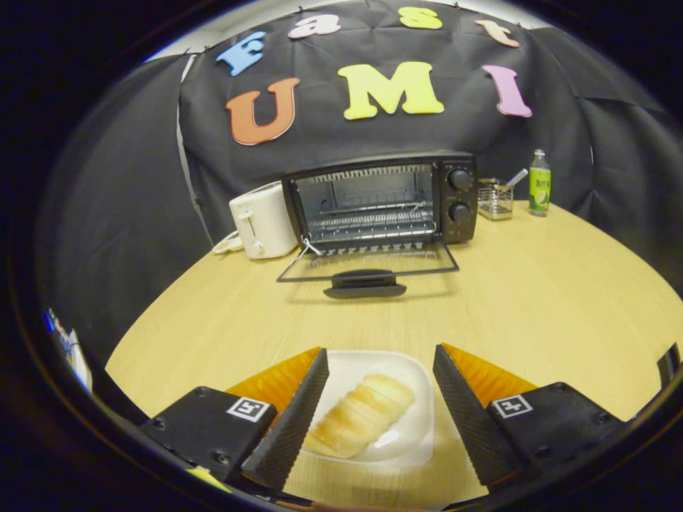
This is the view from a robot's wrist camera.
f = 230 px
### Depth estimate for the toaster oven seen at x=382, y=198, please. Give it in cm. A rough figure will do.
54 centimetres

### Depth estimate for the bread roll seen at x=359, y=416, please. Give it in cm. A rough figure will do.
13 centimetres

### Depth estimate for the wooden table seen at x=560, y=299, please. Give it in cm. A rough figure will do.
20 centimetres

### Depth estimate for the white tray seen at x=417, y=434, please. Give it in cm. A rough figure will do.
12 centimetres

